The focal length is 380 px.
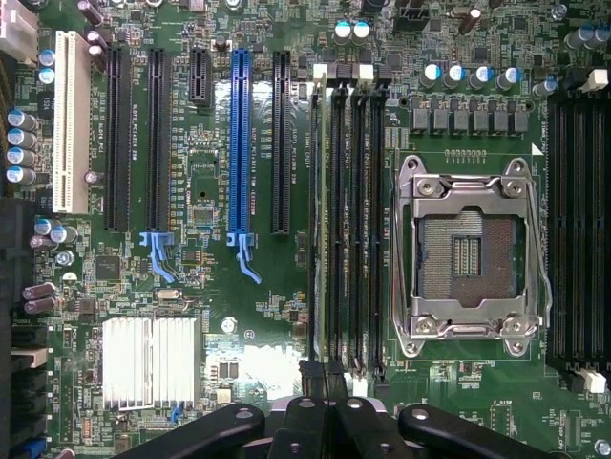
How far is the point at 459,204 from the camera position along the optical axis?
186mm

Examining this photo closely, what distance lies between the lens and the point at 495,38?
0.196 metres

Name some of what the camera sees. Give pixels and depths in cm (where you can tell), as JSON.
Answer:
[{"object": "socket", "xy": [469, 252], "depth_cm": 19.2}, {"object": "ram", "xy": [322, 220]}]

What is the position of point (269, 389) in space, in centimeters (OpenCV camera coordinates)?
(-1.8, 7.9, 19.1)

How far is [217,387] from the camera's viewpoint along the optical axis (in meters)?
0.190

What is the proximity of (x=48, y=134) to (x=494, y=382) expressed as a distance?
26.2 cm

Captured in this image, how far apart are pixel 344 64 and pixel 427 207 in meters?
0.079

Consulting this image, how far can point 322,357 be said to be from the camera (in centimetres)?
18.6

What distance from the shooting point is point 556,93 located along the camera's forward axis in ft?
0.632

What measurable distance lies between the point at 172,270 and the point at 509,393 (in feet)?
0.610

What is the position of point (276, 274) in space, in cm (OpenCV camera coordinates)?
(-1.4, 2.1, 19.1)

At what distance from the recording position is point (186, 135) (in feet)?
0.627

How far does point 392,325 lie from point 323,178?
8.3 cm

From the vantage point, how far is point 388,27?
0.195 metres

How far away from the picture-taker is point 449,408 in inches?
7.62
